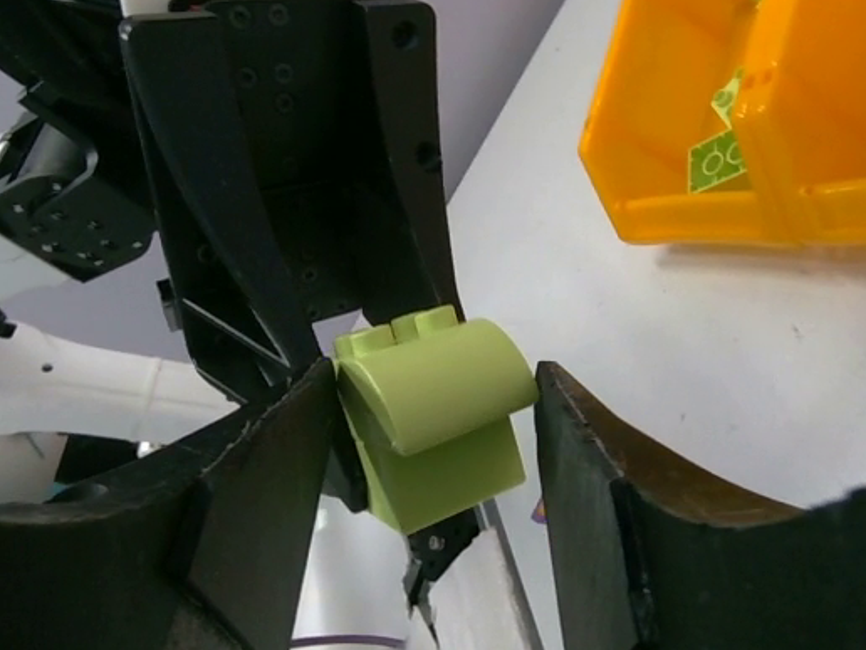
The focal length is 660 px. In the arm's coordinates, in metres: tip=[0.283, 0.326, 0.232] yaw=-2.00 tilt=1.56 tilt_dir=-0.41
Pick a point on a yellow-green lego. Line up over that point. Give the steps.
Yellow-green lego: at (433, 385)
Where the gripper would land: (432, 372)
Gap right in the picture ≈ 0.015 m
Gap up in the picture ≈ -0.013 m
Picture right, in the arm's axes = (cos(yaw), sin(yaw)) = (cos(-2.00), sin(-2.00)) = (-0.416, -0.909)
Picture up, in the arm's axes = (-sin(yaw), cos(yaw)) = (0.909, -0.416)
Move = gap right · picture right + gap up · picture up = 0.015 · (-0.416, -0.909) + (-0.013) · (0.909, -0.416) = (-0.018, -0.008) m
Goal = tip + move = (0.283, 0.326) + (-0.018, -0.008) = (0.265, 0.318) m
Distance to move = √((-0.018)² + (-0.008)²) = 0.01970 m
Lined up before the move (within 0.02 m)? 0.01970 < 0.02, so yes
